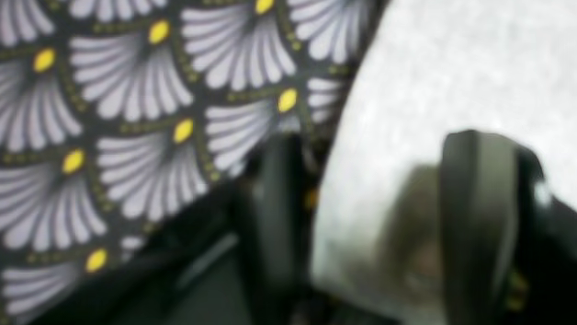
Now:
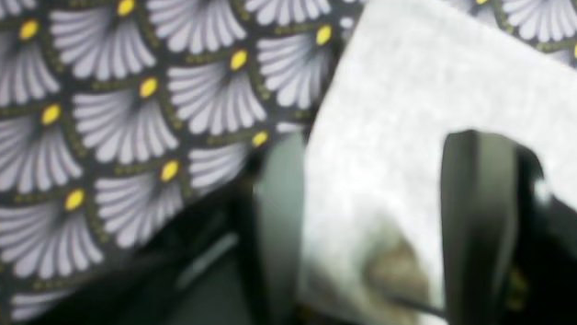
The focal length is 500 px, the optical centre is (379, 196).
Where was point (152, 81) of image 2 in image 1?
[164, 25]
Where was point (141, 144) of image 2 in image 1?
[150, 98]
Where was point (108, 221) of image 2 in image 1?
[113, 187]
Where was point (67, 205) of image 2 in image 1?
[64, 168]
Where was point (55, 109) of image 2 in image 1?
[49, 53]
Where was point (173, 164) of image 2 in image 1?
[187, 123]
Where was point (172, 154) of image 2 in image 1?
[186, 111]
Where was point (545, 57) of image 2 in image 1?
out of view
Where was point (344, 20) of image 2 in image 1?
out of view
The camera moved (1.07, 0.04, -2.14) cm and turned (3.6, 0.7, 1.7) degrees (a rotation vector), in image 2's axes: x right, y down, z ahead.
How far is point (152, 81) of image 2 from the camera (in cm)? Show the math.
In image 1: (164, 25)
Lens distortion: small
With the camera's turn undone = (164, 25) rotated by (-3.6, -0.7, -1.7) degrees = (156, 65)
Parallax in y = 65 - 81 = -16 px
Pixels from centre = 65 - 196 = -131 px
Depth = (focal length × move down - pixels from centre × move ahead) / parallax = (500 × 0.04 - (-131) × (-2.14)) / (-16) = (20 - 280.34) / (-16) = -260.34 / (-16) = 16.3 cm
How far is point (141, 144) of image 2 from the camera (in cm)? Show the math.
In image 1: (150, 98)
Lens distortion: small
With the camera's turn undone = (150, 98) rotated by (-3.6, -0.7, -1.7) degrees = (143, 137)
Parallax in y = 137 - 144 = -7 px, too small to triangulate
Estimated depth ≈ 15.3 cm
